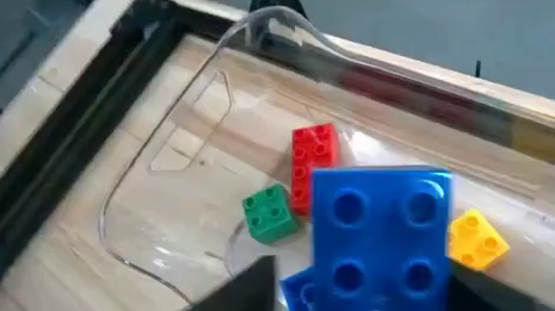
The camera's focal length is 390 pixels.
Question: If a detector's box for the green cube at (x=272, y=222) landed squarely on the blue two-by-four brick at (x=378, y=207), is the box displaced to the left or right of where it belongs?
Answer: right

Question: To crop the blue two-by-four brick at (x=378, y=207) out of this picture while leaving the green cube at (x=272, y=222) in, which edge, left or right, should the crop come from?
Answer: right

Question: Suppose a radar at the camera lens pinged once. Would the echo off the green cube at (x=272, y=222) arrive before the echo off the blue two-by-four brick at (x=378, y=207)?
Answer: no

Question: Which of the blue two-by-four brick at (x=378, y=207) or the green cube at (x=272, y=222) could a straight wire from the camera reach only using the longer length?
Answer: the green cube

